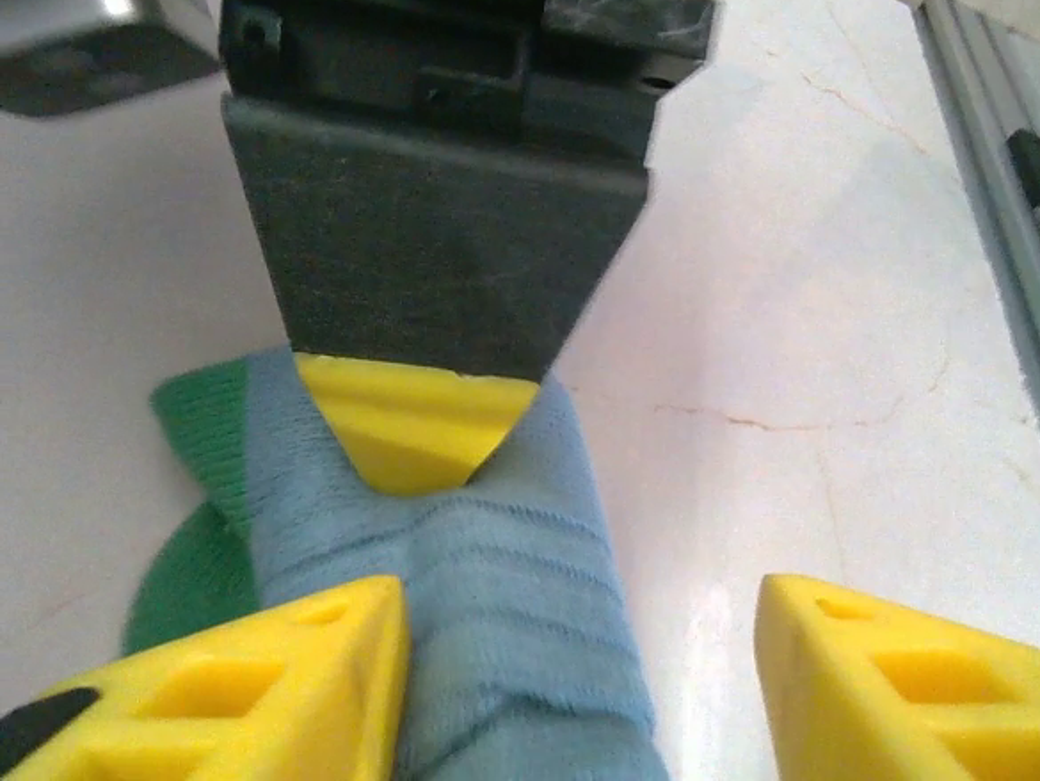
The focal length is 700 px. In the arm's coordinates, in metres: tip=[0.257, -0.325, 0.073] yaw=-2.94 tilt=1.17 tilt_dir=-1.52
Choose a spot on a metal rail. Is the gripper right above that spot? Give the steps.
Metal rail: pixel (1023, 281)
Where the gripper would land: (566, 629)
Gap right in the image ≈ 0.232 m
Gap up in the image ≈ 0.190 m
Image right, in the arm's axes = (cos(yaw), sin(yaw)) = (cos(-2.94), sin(-2.94)) = (-0.980, -0.200)
Image up, in the arm's axes = (-sin(yaw), cos(yaw)) = (0.200, -0.980)
Move = gap right × image right + gap up × image up = 0.232 × (-0.980, -0.200) + 0.190 × (0.200, -0.980) = (-0.189, -0.233) m
New position = tip + move = (0.257, -0.325) + (-0.189, -0.233) = (0.068, -0.558) m
Distance to move = √((-0.189)² + (-0.233)²) = 0.300 m
Lined up (within 0.02 m)? 0.300 ≥ 0.02, so no
